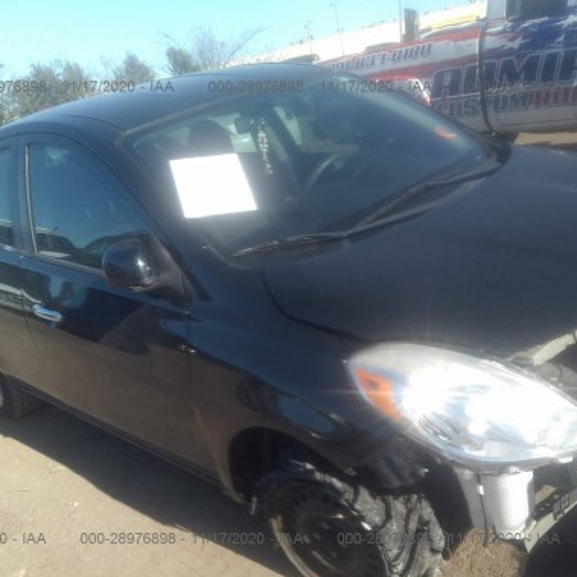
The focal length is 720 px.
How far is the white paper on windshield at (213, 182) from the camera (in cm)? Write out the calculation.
Endpoints: (175, 190), (249, 180)
Actual span ≈ 27.8 cm
Span in the image = √((249 − 175)² + (190 − 180)²) = 75 px
Depth = focal length × actual span ÷ span in the image = 720 × 27.8 ÷ 75 = 266.9 cm
